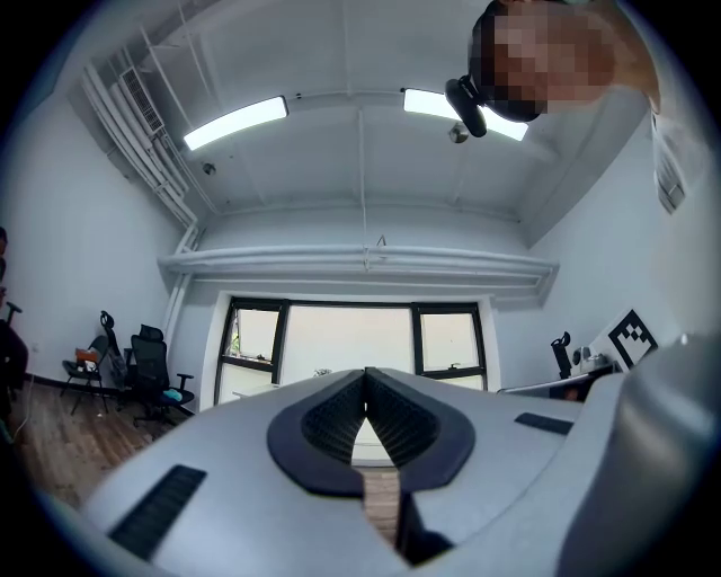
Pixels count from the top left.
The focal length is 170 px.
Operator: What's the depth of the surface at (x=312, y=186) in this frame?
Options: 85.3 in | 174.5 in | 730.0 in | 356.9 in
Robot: 85.3 in
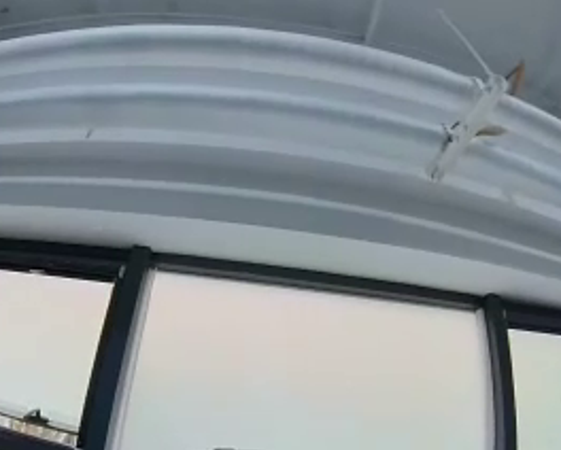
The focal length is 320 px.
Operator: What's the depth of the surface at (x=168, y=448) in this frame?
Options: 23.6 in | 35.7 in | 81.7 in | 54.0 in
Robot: 35.7 in
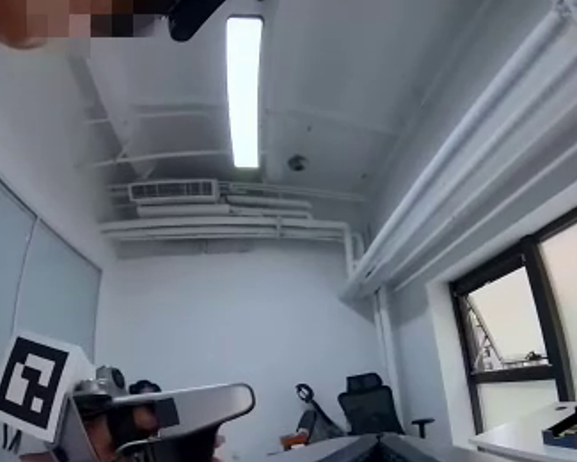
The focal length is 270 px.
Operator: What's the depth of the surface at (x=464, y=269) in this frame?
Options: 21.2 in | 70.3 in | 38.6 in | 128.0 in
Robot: 70.3 in
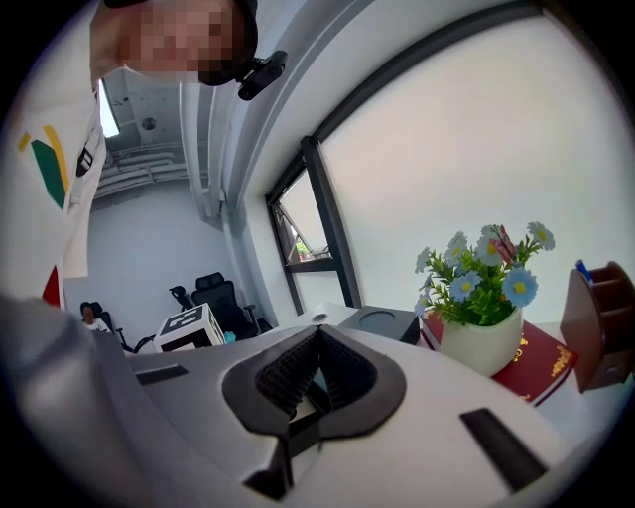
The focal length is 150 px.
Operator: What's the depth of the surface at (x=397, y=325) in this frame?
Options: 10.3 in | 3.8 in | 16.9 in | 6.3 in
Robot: 10.3 in
